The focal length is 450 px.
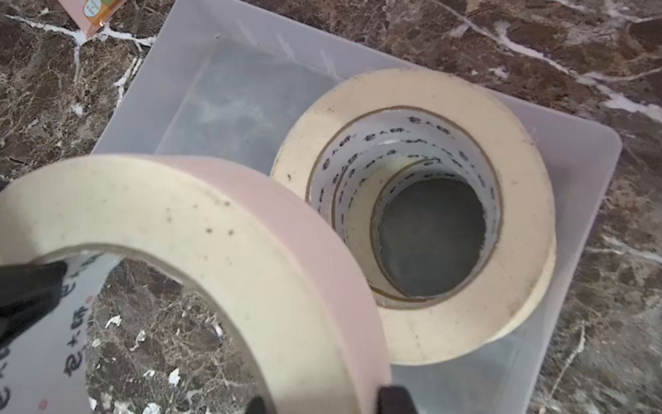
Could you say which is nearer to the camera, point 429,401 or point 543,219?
point 543,219

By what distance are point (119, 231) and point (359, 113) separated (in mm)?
135

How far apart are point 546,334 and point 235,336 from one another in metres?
0.184

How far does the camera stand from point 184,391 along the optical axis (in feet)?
1.003

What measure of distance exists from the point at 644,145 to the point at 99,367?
0.385 m

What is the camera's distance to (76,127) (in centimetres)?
37.1

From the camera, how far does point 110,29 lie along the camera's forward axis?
38.6 centimetres

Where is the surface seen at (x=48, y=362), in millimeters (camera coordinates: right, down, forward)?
(-76, 38, 120)

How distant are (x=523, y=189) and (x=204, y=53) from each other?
0.866 feet

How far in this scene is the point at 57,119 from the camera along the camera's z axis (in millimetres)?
376

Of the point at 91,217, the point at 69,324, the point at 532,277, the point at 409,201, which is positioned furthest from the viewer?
the point at 409,201

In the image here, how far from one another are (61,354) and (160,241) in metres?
0.065

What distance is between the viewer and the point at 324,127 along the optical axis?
0.203 m

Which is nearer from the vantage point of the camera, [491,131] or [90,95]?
[491,131]

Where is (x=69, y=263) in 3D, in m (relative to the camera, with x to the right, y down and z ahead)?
(-0.061, 0.012, 0.103)

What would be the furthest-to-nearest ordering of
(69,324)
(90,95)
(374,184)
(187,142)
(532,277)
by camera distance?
(90,95) > (187,142) > (374,184) > (532,277) > (69,324)

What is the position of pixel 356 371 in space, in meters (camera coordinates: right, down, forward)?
(0.004, 0.026, 0.081)

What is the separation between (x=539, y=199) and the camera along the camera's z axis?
0.581ft

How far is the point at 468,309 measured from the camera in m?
0.175

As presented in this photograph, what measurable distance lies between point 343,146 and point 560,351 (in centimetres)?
17.1

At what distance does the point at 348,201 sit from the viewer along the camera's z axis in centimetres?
23.9

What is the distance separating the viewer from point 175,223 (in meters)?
0.083

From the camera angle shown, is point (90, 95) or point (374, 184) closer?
point (374, 184)
